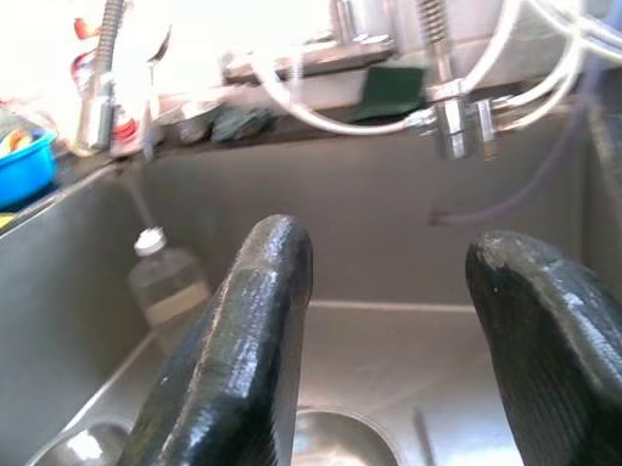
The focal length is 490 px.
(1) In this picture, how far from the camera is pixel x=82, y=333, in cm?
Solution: Pixel x=82, y=333 appears at a camera distance of 56.0 centimetres.
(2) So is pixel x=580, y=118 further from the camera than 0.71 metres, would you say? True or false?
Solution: False.
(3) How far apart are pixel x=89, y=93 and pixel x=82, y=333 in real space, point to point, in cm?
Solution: A straight line from pixel x=89, y=93 to pixel x=82, y=333 would be 33.1 centimetres long.
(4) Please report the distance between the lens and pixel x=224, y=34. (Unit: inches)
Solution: Pixel x=224, y=34 sits 21.7 inches from the camera.
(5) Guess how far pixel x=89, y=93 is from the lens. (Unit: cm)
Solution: Seen from the camera, pixel x=89, y=93 lies at a depth of 32.7 centimetres.
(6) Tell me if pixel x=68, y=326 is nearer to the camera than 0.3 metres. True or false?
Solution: False.
